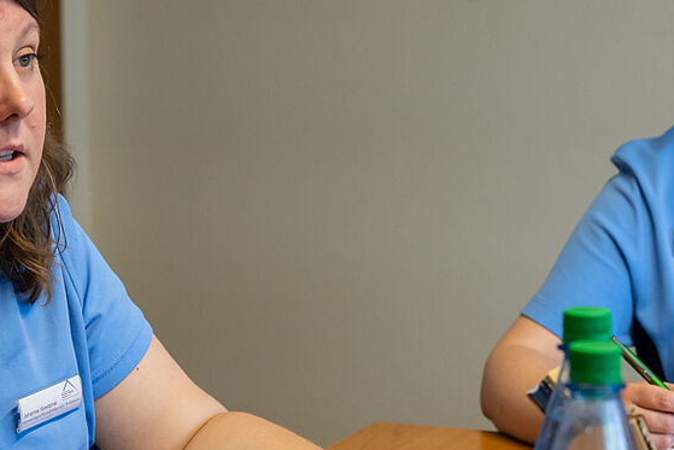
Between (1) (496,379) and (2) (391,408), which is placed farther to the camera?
(2) (391,408)

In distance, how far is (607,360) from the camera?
759 mm

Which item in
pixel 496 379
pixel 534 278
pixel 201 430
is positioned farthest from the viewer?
pixel 534 278

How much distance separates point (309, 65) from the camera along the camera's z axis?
127 inches

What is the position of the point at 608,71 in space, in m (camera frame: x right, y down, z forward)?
(0.61, -0.35, 2.95)

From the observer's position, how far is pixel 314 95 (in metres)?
3.23

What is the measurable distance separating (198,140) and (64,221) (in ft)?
6.08

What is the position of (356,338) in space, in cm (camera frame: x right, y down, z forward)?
(5, 28, 325)

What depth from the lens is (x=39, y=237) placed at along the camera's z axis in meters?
1.43

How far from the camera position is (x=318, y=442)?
3.25 metres

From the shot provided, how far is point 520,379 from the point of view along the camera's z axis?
169 centimetres

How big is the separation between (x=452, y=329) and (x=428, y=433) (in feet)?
4.89

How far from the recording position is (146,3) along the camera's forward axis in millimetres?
3375

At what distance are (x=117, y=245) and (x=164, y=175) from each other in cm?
24

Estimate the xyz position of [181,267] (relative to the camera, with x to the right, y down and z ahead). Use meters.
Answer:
(-0.40, 0.11, 3.41)

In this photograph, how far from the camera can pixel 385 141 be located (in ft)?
10.4

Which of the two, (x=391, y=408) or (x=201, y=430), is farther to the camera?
(x=391, y=408)

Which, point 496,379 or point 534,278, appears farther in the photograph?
point 534,278

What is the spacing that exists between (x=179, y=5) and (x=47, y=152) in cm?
186

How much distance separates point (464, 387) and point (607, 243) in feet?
4.20

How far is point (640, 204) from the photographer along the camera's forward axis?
193 cm

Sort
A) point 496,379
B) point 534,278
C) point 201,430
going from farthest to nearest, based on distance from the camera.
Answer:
point 534,278
point 496,379
point 201,430

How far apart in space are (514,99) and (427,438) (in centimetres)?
153
